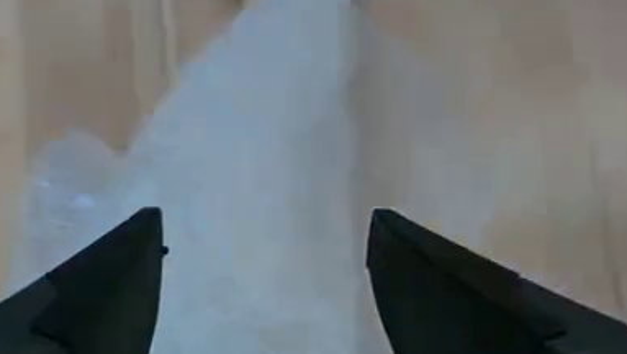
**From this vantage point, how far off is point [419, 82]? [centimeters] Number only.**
24.3

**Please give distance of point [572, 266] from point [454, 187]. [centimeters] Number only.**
5.6

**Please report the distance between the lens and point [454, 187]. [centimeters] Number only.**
24.1

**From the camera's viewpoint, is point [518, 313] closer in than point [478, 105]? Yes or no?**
Yes.

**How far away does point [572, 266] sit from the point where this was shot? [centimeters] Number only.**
23.8

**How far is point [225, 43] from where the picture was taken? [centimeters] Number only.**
24.6

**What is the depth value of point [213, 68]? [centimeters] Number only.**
24.6

